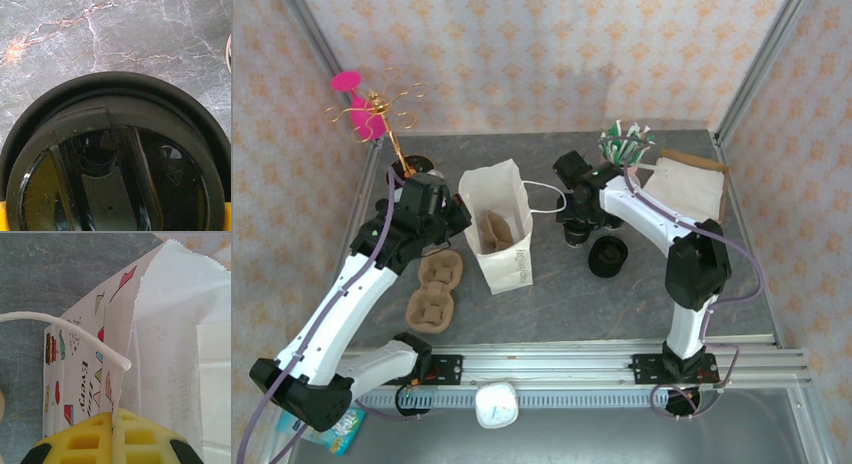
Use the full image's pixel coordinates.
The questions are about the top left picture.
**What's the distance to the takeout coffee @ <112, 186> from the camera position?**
Approximately 8.2 centimeters

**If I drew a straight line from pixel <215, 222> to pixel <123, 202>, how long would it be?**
Approximately 3.0 centimeters

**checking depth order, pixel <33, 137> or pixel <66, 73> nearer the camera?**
Pixel <33, 137>

